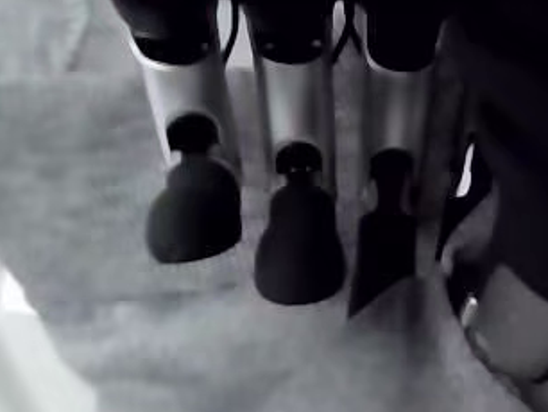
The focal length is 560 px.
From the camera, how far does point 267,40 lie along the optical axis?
0.391 ft

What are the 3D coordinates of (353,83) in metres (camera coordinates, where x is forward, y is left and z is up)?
(0.147, -0.021, 0.032)

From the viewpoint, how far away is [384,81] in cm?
12.0

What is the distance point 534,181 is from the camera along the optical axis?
76 mm

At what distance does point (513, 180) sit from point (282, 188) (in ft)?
0.193

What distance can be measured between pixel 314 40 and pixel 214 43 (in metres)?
0.021

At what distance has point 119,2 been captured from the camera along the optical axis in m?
0.098

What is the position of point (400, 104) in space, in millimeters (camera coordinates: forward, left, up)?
(122, -28, 22)

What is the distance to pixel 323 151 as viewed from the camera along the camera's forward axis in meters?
0.131

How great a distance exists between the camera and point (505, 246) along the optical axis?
9.4cm

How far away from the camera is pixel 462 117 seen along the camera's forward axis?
132mm

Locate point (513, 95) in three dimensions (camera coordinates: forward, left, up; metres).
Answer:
(0.067, -0.029, 0.013)

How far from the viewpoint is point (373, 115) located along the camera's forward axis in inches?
5.06

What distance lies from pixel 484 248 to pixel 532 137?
2.10 inches

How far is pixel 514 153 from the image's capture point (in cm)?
7.5

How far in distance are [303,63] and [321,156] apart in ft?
0.071

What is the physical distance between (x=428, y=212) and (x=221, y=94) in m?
0.058
